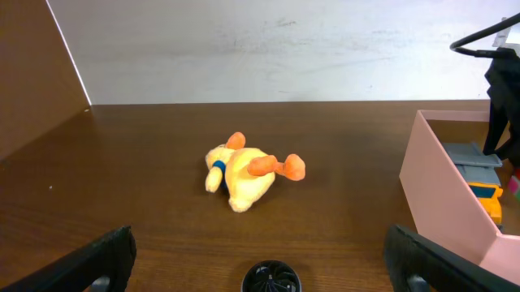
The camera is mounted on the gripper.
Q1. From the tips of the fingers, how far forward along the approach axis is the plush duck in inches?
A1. 8.0

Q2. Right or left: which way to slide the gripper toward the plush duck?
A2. left

